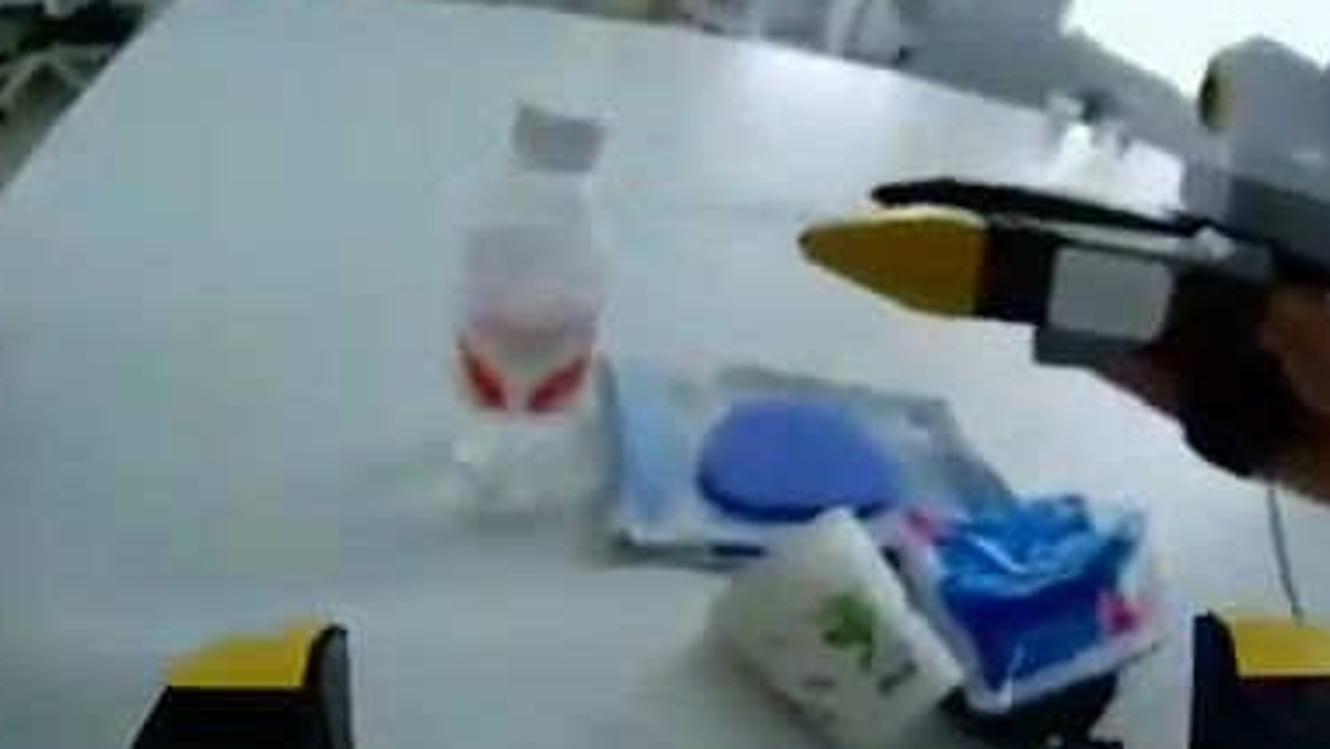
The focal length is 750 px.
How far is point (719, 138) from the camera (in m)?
0.756
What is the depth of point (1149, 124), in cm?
236.7
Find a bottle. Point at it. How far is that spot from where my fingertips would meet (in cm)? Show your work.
Where the fingertips would meet: at (732, 601), depth ~ 12.4 cm
Bottle: at (530, 257), depth ~ 24.2 cm
Forward = object depth - fingertip depth = 24.2 - 12.4 = 11.8 cm
Right of the fingertips ~ -7.0 cm
Down from the fingertips ~ -7.0 cm
Distance = sqrt(forward**2 + right**2 + down**2) = sqrt(11.8**2 + (-7.0)**2 + (-7.0)**2) = 15.4 cm
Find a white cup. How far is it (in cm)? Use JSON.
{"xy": [820, 617], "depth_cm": 24.7}
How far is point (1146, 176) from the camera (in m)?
1.436
